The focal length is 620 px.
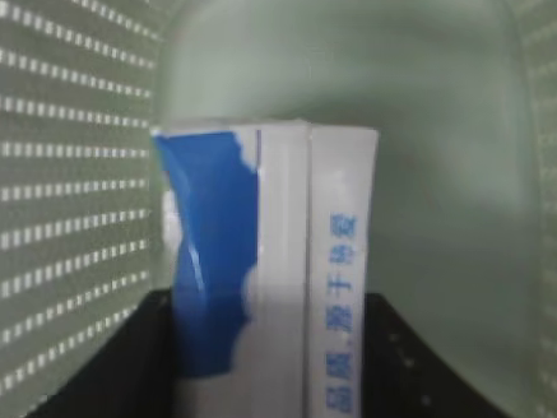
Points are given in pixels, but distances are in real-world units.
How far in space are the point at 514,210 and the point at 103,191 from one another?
135 millimetres

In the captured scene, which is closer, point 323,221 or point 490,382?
point 323,221

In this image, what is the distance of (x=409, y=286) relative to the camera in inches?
8.43

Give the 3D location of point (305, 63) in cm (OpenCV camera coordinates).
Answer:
(0.9, -5.0, 21.3)

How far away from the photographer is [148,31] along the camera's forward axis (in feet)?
0.689

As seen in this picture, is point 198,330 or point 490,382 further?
point 490,382

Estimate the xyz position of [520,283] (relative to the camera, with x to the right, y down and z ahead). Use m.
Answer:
(0.078, 0.024, 0.209)

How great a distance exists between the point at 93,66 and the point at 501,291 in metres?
0.149

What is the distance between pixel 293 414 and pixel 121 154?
13.4 cm

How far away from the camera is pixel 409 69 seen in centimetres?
20.9

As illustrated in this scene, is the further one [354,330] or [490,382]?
[490,382]

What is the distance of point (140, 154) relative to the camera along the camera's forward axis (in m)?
0.221

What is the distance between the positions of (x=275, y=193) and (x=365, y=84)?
0.395ft

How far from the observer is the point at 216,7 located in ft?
0.704

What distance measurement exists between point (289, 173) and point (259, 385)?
0.034 metres

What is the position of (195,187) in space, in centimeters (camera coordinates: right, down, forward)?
(-1.3, -0.3, 10.0)

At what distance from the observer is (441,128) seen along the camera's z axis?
20.9 centimetres

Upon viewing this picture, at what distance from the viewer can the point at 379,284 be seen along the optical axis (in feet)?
0.706

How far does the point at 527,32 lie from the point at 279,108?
0.271 ft

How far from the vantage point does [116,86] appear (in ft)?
0.664

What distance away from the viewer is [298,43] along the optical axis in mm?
212
